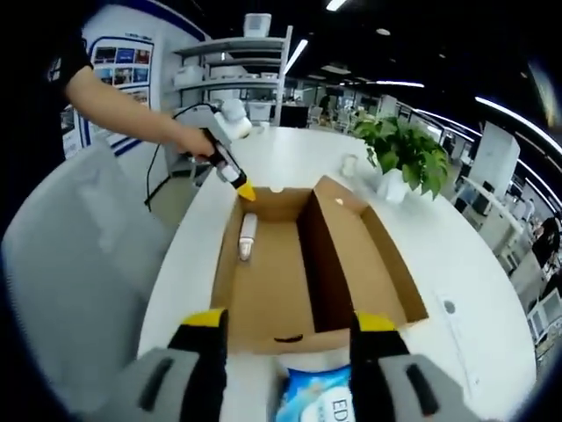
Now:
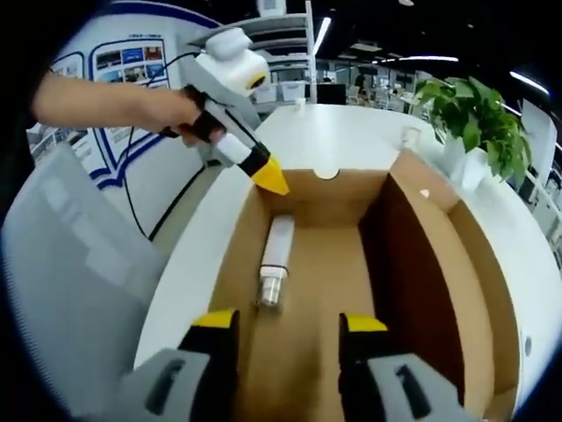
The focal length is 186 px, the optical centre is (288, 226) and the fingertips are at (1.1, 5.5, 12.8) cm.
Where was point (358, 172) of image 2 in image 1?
[295, 189]
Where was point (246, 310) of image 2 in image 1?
[232, 262]
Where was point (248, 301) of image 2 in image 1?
[233, 257]
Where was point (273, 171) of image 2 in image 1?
[248, 187]
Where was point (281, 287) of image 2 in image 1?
[250, 249]
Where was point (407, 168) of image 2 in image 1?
[325, 187]
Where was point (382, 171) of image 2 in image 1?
[309, 189]
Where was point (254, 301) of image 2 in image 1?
[236, 257]
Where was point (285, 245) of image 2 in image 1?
[253, 227]
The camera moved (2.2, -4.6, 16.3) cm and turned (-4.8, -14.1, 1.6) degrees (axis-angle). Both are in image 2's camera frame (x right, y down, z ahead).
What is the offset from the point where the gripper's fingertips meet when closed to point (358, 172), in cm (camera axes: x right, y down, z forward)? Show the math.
Match in image 1: (295, 189)
Lens distortion: too large to triangulate
Estimated depth ≈ 19.5 cm
Right of the camera ≈ 8.0 cm
Down from the camera ≈ -6.1 cm
Offset = (right, down, depth) - fingertips = (8.0, -6.1, 19.5) - (1.1, 5.5, 12.8) = (6.9, -11.6, 6.7) cm
Is that point where the fingertips would close? no
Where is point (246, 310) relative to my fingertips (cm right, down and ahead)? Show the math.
Match in image 1: (232, 262)
Lens distortion: too large to triangulate
Estimated depth ≈ 15.2 cm
Right of the camera ≈ -3.8 cm
Down from the camera ≈ 7.6 cm
Offset = (right, down, depth) - fingertips = (-3.8, 7.6, 15.2) - (1.1, 5.5, 12.8) = (-4.9, 2.1, 2.4) cm
Is that point where the fingertips would close? no
